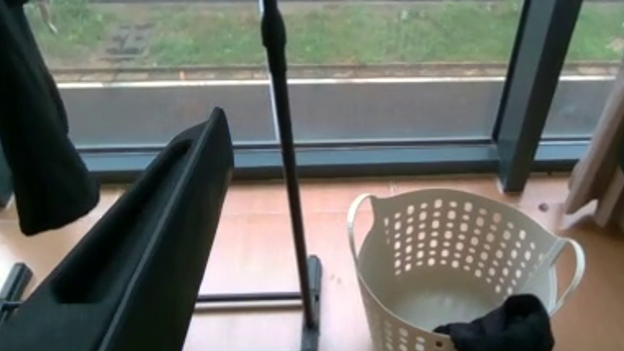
- estimated 3D distance, pixel <261, 199> to pixel <619, 102> (centimetres): 98
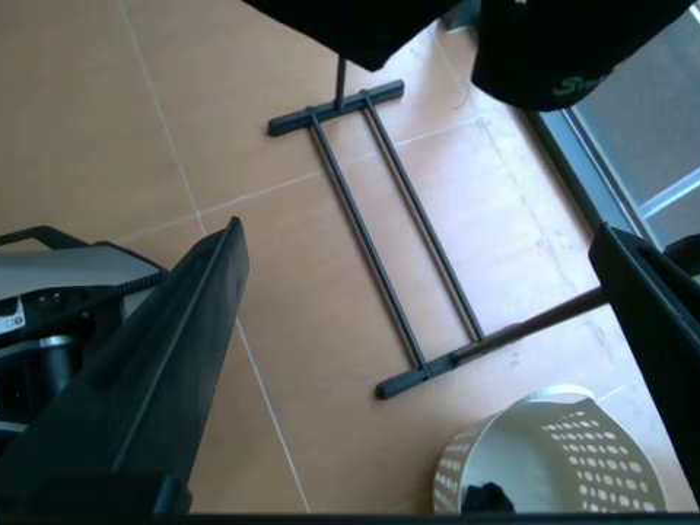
- estimated 3D distance, pixel <432, 432> to pixel <403, 120> (centimetres): 82
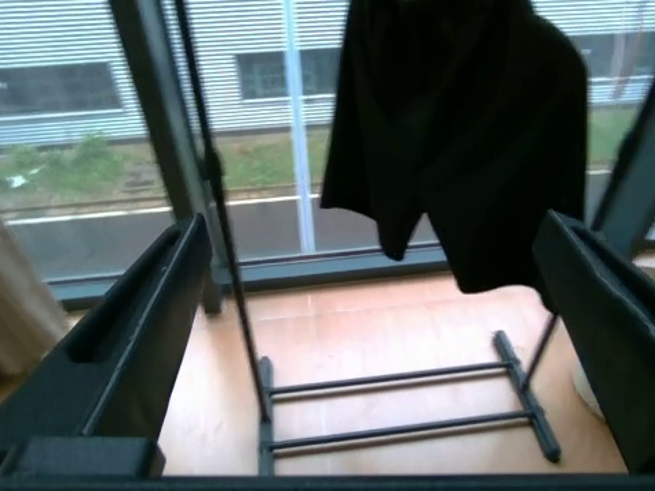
- estimated 3D distance, pixel <403, 304> to pixel <393, 296> (centimetres): 4
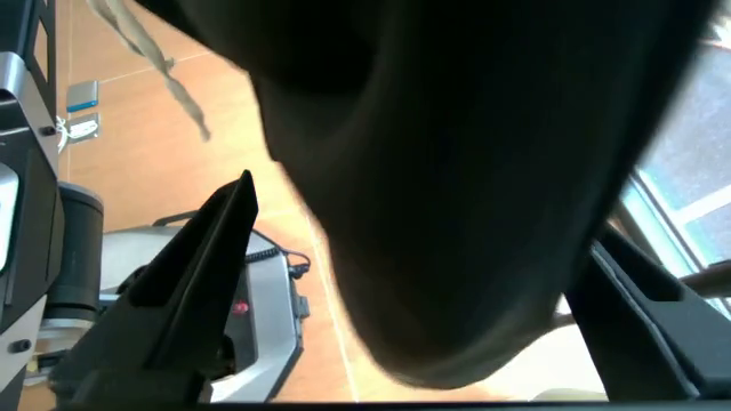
- estimated 3D distance, pixel <137, 70> to pixel <205, 97> (centimetres): 34
